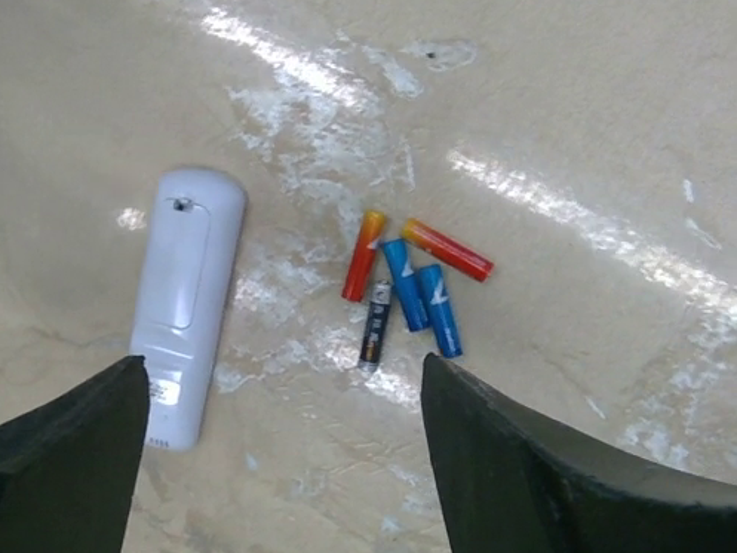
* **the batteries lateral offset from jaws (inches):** right 2.2
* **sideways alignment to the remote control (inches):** left 1.9
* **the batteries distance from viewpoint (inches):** 10.4
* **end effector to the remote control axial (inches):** 3.8
